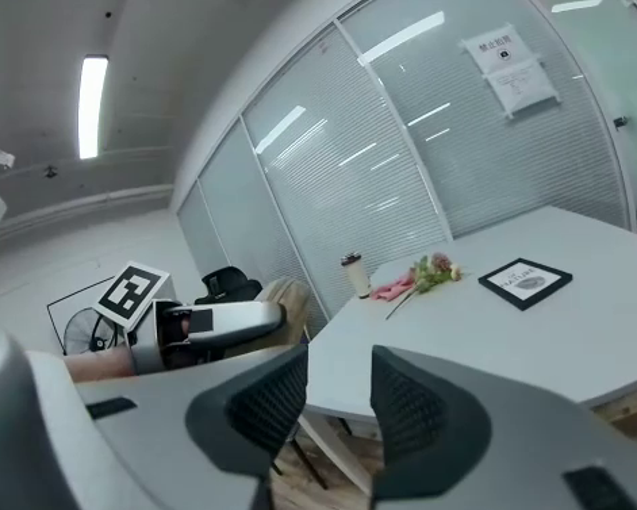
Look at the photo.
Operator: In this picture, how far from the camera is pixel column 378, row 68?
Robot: Roughly 894 millimeters.
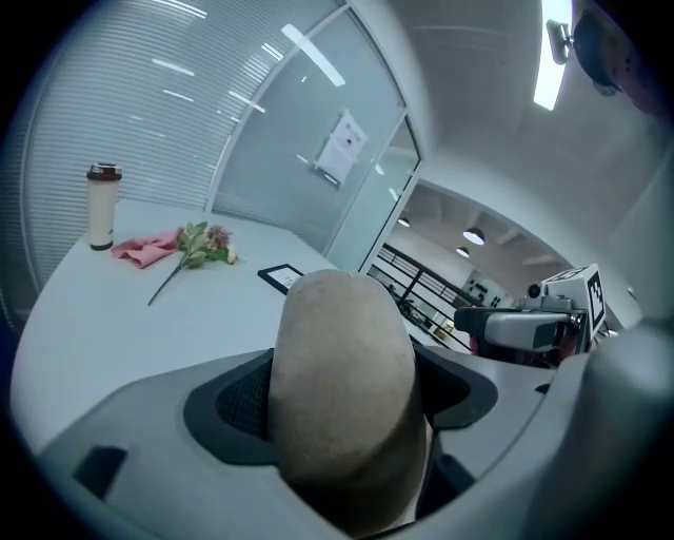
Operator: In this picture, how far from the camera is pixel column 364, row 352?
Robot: Roughly 66 millimeters.
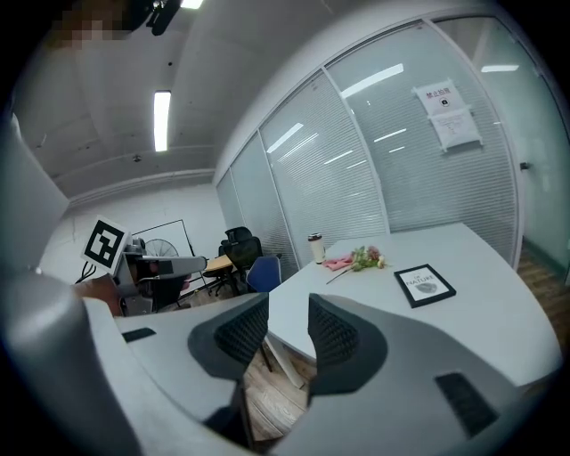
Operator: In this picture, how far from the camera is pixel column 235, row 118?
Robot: Roughly 1894 millimeters.
